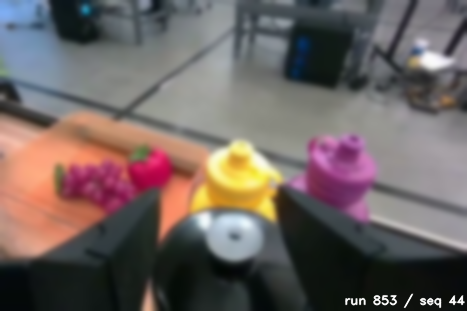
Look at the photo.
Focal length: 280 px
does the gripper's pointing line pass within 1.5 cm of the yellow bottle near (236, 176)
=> Nope.
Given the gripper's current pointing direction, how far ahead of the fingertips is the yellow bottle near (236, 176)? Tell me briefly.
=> I'd say 7.9 cm.
